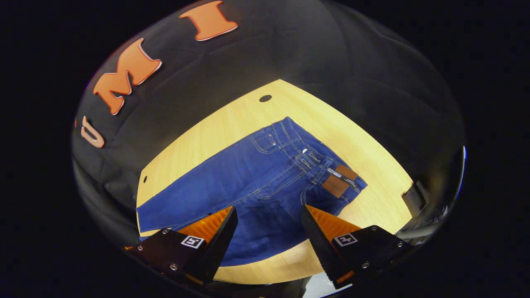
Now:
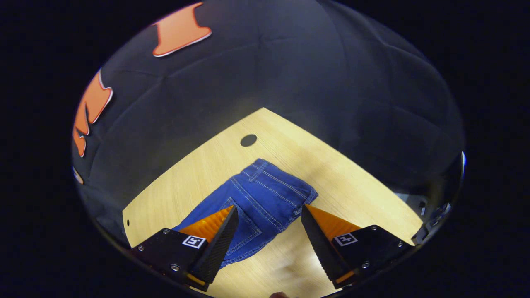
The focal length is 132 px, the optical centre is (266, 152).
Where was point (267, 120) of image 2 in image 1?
[284, 88]
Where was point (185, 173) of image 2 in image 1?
[213, 125]
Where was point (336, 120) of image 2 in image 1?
[343, 95]
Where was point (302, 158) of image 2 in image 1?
[303, 110]
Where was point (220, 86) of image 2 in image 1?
[245, 62]
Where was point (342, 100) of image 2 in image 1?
[347, 78]
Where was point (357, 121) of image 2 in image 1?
[363, 98]
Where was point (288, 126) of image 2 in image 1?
[297, 92]
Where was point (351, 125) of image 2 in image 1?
[357, 100]
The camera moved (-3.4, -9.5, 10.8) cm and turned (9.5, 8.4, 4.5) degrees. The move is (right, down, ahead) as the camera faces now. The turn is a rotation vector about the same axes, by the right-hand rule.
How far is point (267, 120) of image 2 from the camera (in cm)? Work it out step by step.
In image 1: (284, 88)
Lens distortion: too large to triangulate
Estimated depth ≈ 41.4 cm
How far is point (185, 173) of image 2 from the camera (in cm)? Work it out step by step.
In image 1: (213, 125)
Lens distortion: too large to triangulate
Estimated depth ≈ 34.2 cm
